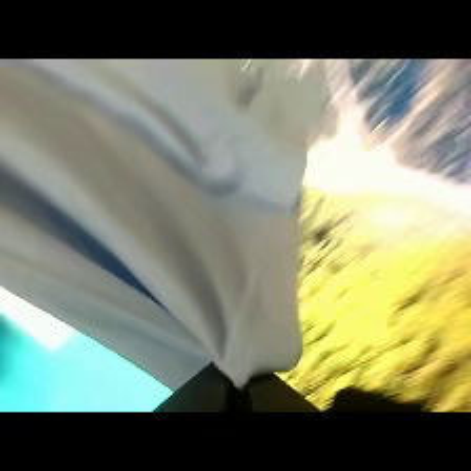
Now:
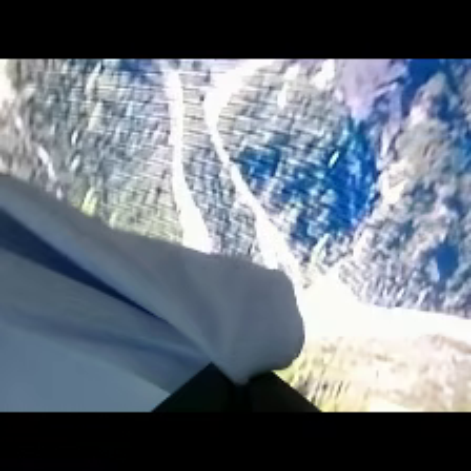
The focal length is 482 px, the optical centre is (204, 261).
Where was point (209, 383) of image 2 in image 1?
on the gripper
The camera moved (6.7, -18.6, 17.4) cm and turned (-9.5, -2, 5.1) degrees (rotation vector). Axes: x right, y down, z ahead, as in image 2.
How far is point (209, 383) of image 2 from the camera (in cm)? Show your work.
In image 1: it moves with the camera, so can't triangulate
Estimated depth ≈ 15.6 cm
